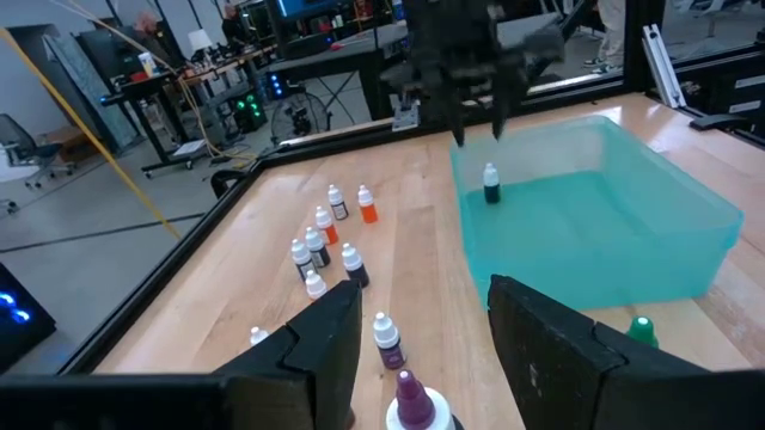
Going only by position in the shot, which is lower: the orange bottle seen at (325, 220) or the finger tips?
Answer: the finger tips
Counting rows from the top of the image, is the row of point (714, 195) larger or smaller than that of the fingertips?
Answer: smaller
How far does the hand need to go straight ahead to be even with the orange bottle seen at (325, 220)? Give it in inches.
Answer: 14.2 in
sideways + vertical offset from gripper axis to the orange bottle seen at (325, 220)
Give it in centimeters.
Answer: left by 8.7 cm, down by 11.2 cm
